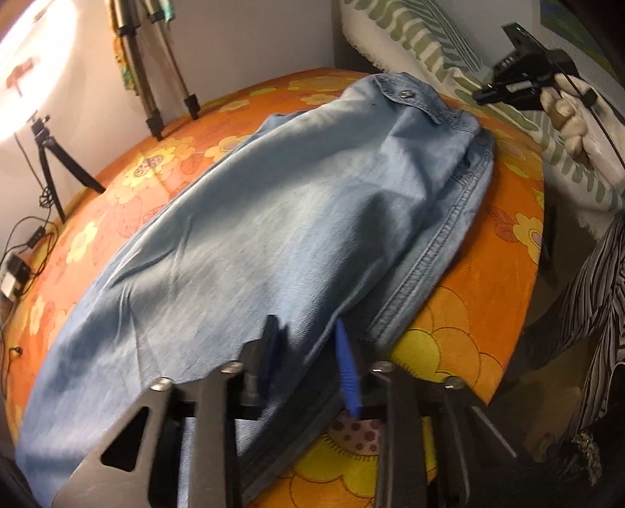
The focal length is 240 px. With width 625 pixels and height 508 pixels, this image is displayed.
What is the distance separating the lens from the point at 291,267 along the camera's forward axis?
14.6cm

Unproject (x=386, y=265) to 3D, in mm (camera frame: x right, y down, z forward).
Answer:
(49, 4, 145)

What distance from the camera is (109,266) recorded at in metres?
0.171

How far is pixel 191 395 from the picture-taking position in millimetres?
64

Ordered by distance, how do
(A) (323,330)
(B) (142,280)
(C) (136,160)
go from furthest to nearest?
(C) (136,160), (B) (142,280), (A) (323,330)

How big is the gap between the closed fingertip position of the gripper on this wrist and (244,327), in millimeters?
38

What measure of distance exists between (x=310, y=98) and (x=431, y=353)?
42.0 centimetres

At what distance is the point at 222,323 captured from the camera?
0.445 ft

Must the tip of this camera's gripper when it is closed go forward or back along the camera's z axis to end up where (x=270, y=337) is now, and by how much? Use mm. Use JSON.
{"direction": "back", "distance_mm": 28}

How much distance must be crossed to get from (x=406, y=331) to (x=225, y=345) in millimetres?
106

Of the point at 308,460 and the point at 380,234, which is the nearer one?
the point at 308,460

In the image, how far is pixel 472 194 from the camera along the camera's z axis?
171mm

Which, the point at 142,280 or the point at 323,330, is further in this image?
the point at 142,280

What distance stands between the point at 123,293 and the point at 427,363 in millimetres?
206

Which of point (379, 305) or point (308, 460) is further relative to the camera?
point (379, 305)

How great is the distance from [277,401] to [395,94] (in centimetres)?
31.2

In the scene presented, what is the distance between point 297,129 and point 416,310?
17.6 cm

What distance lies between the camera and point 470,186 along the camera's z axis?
17.7 cm

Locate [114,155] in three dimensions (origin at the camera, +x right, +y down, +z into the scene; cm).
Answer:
(-41.4, -22.2, 35.2)

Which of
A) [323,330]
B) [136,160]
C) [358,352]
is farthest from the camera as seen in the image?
[136,160]

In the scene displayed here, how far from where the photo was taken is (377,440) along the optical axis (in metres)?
0.094

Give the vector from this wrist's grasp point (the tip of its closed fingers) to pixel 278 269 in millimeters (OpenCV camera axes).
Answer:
(-19, -28, 23)

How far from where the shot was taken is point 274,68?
18.88 inches

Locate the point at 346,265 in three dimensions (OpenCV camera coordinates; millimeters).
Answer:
(21, 3, 133)

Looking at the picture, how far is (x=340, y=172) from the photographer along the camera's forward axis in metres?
0.194

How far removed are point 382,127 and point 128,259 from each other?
266 millimetres

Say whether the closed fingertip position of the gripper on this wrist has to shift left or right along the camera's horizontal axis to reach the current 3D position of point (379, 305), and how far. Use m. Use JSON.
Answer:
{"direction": "right", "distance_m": 0.042}
